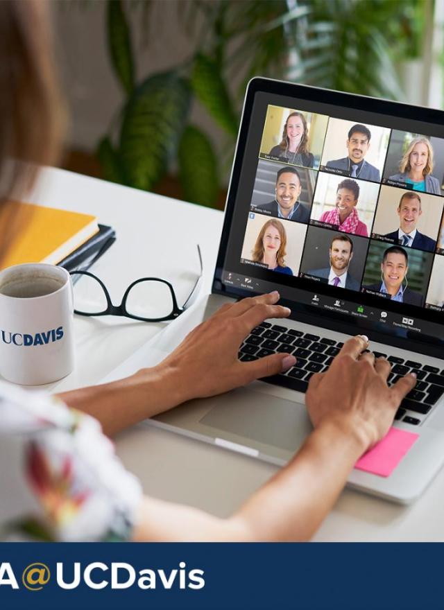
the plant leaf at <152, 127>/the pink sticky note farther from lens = The plant leaf
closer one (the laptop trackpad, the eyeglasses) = The laptop trackpad
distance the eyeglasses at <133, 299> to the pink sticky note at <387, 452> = 0.4 m
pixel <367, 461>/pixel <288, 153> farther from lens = Pixel <288, 153>
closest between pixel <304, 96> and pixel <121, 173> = Pixel <304, 96>
